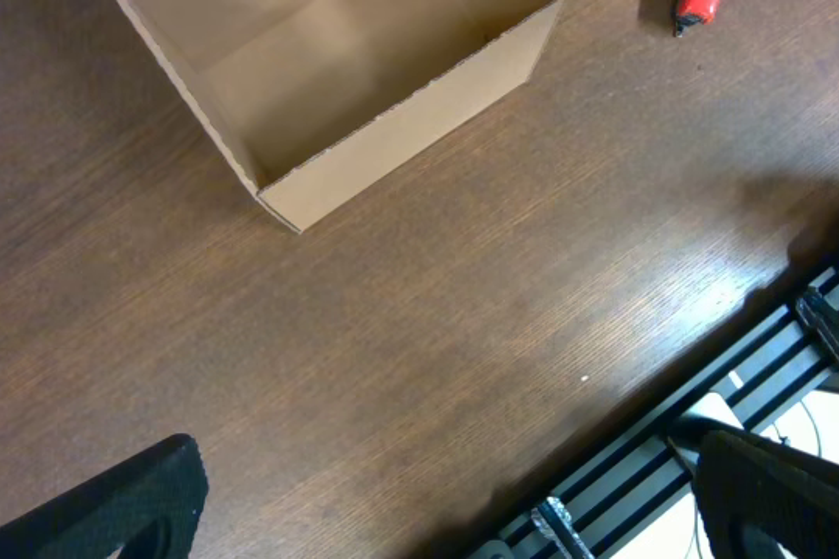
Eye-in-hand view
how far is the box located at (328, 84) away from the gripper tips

31.5 centimetres

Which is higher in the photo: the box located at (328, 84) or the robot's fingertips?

the box located at (328, 84)

